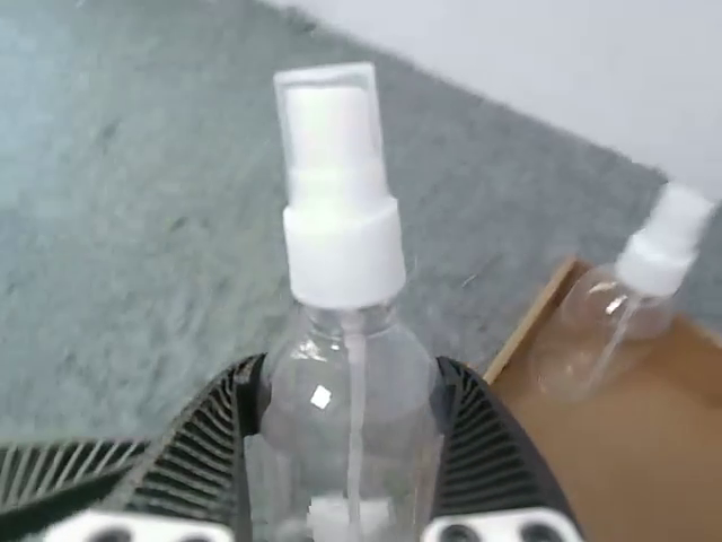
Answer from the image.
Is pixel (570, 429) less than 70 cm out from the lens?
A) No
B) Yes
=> B)
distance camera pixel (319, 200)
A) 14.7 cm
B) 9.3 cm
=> B)
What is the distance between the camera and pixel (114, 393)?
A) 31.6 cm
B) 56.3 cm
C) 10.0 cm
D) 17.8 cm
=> A)
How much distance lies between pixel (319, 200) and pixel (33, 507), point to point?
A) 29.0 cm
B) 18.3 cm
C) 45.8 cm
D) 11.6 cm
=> D)
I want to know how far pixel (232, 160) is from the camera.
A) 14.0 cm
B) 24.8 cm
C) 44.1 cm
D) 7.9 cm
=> C)
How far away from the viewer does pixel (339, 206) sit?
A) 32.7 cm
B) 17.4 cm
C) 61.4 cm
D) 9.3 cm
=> D)
